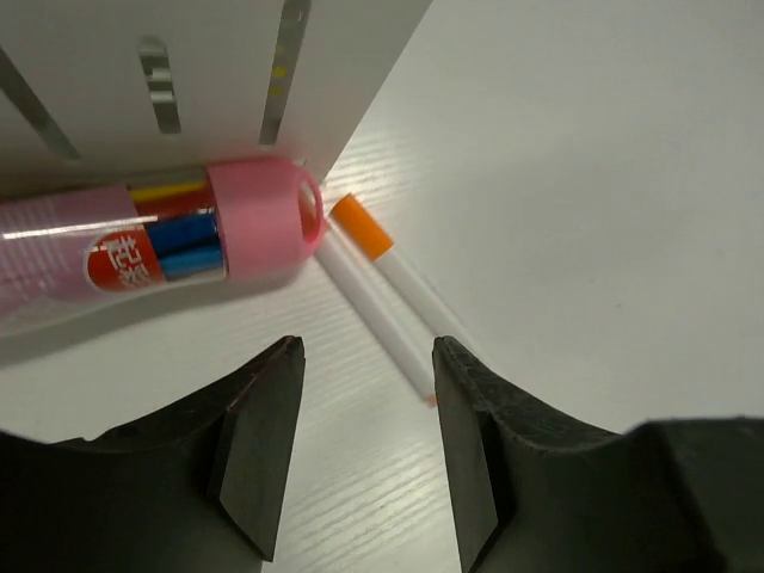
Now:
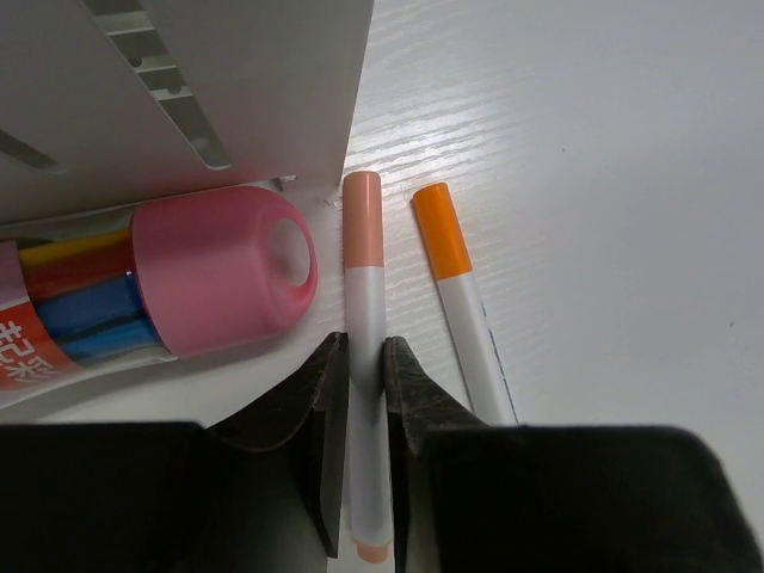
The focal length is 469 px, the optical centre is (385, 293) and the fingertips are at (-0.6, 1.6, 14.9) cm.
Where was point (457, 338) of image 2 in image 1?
[402, 286]
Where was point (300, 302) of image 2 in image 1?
[309, 245]
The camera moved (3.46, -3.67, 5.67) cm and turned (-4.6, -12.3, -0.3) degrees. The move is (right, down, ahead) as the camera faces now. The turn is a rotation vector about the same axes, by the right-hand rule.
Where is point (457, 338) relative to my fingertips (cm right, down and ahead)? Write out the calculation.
In image 1: (402, 286)
Lens distortion: small
Without the rotation = (402, 286) rotated by (4.6, 12.3, 0.3) degrees = (506, 248)
Shift in y = 248 - 338 = -90 px
Pixels from centre = 248 - 293 = -45 px
Depth = (focal length * move down - pixels from centre * move ahead) / shift = (469 * (-3.67) - (-45) * 5.67) / (-90) = (-1721.23 - (-255.15)) / (-90) = -1466.08 / (-90) = 16.3 cm
Right of the camera = (x - centre x) * depth / focal length = (457 - 385) * 16.3 / 469 = 2.5 cm
Down from the camera = (y - centre y) * depth / focal length = (338 - 293) * 16.3 / 469 = 1.6 cm
From the fingertips = (right, down, depth) - fingertips = (2.5, 1.6, 16.3) - (-0.6, 1.6, 14.9) = (3.1, 0.0, 1.4) cm
Between the fingers? maybe
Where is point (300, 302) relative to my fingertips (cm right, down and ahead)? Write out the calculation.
In image 1: (309, 245)
Lens distortion: small
Without the rotation = (309, 245) rotated by (4.6, 12.3, 0.3) degrees = (410, 207)
Shift in x = 410 - 300 = 110 px
Pixels from centre = 410 - 385 = 25 px
Depth = (focal length * move right - pixels from centre * move ahead) / shift = (469 * 3.46 - 25 * 5.67) / 110 = (1622.74 - 141.75) / 110 = 1480.99 / 110 = 13.5 cm
Right of the camera = (x - centre x) * depth / focal length = (300 - 385) * 13.5 / 469 = -2.4 cm
Down from the camera = (y - centre y) * depth / focal length = (302 - 293) * 13.5 / 469 = 0.3 cm
From the fingertips = (right, down, depth) - fingertips = (-2.4, 0.3, 13.5) - (-0.6, 1.6, 14.9) = (-1.8, -1.3, -1.4) cm
Between the fingers? no
